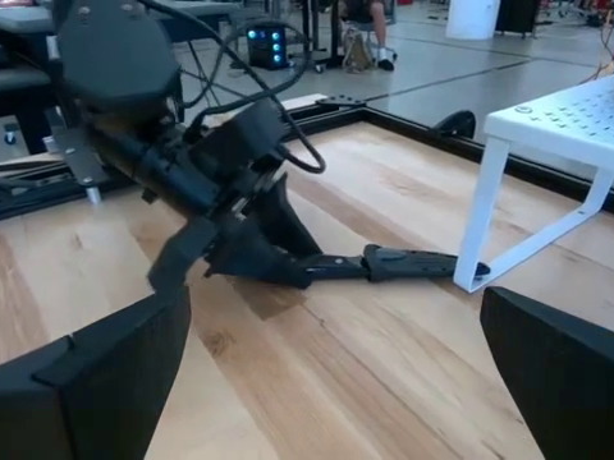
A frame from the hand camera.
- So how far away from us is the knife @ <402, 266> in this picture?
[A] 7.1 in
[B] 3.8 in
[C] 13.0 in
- C
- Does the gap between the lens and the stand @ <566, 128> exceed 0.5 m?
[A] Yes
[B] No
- B
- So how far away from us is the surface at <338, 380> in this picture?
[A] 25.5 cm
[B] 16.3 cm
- A
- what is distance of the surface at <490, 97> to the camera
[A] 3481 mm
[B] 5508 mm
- A
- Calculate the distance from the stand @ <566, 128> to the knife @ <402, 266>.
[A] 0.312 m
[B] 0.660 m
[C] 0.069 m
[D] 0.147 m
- D
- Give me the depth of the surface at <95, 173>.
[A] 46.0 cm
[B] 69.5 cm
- A
